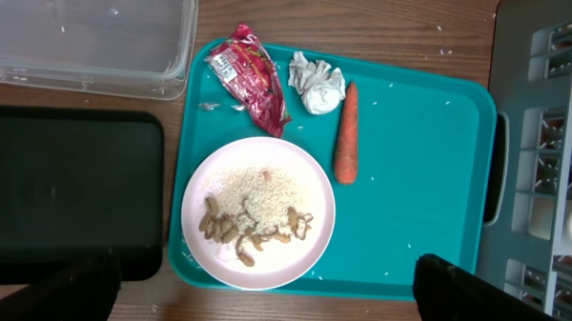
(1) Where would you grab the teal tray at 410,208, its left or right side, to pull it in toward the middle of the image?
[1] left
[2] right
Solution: 1
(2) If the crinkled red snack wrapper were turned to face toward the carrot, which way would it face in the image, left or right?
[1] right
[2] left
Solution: 1
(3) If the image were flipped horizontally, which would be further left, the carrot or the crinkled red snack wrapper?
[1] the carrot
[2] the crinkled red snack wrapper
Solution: 1
